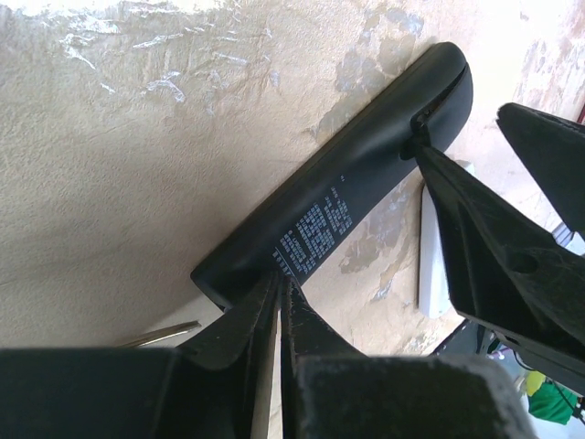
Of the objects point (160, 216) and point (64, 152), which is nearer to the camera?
point (64, 152)

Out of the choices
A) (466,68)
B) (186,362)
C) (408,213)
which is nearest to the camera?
(186,362)

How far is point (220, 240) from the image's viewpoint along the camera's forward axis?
0.147m

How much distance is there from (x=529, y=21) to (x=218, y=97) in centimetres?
27.1

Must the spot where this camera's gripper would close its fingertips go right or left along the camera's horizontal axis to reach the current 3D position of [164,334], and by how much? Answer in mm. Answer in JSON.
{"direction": "left", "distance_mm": 45}

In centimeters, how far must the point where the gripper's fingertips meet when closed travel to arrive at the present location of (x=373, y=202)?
6.8

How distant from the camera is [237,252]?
0.141m

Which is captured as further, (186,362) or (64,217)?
(64,217)

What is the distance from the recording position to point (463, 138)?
0.854 feet

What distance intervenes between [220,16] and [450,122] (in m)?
0.133

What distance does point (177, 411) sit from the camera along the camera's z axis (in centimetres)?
3.3

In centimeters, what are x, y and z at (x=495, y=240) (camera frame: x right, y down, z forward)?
(6.9, 0.6, 12.4)

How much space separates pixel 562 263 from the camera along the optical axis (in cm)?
10.7

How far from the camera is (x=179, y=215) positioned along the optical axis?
0.131 metres

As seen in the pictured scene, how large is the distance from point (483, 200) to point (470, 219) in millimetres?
15

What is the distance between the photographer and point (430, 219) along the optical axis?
248 mm

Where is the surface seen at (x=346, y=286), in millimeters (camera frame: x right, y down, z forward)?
(30, 40, 223)

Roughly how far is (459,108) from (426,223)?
0.085 metres

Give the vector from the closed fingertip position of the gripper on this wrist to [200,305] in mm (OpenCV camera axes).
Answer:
(-34, 11, 4)

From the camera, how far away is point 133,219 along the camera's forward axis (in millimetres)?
121

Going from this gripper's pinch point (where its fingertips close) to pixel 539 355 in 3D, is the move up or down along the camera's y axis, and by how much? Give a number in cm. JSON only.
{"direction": "down", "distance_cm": 2.2}

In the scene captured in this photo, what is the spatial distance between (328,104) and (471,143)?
0.530 ft

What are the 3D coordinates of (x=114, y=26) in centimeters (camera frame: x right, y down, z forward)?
(-5.1, -5.5, 9.8)

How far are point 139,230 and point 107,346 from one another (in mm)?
46

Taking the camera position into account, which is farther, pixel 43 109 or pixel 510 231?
pixel 510 231

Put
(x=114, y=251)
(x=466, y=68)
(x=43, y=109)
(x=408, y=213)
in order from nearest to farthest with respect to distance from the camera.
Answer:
(x=43, y=109)
(x=114, y=251)
(x=466, y=68)
(x=408, y=213)

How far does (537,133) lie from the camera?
0.522 ft
